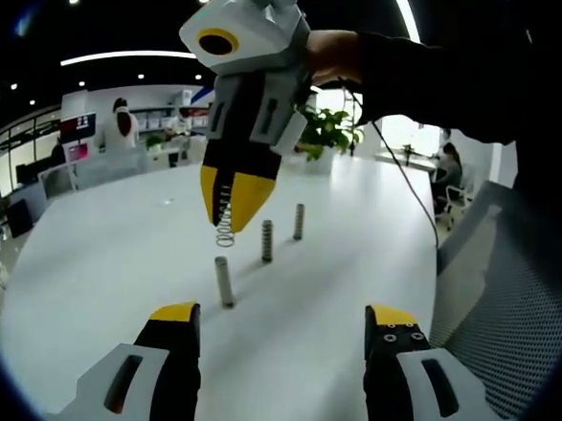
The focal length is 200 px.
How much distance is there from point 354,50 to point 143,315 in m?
0.339

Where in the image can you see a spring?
[224, 226]

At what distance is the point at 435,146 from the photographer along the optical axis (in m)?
3.074

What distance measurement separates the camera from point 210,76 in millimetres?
3844

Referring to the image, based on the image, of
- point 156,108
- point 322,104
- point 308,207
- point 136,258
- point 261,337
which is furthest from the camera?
point 322,104

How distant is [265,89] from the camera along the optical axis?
12.8 cm

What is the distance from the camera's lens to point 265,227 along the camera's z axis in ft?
0.833

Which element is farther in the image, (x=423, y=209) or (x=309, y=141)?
(x=309, y=141)

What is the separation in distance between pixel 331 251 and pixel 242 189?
0.680ft

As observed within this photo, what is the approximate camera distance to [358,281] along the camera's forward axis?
0.232 meters

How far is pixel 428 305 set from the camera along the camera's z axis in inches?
6.99

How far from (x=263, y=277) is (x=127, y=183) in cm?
84.0

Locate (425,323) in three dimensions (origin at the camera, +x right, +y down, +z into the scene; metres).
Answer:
(0.156, 0.124, 0.153)

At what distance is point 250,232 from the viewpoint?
353 mm

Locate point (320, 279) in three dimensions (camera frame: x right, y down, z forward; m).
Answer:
(0.048, 0.086, 0.237)

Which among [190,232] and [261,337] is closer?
[261,337]

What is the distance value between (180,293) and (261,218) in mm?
239

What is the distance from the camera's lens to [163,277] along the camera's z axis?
21.8 cm
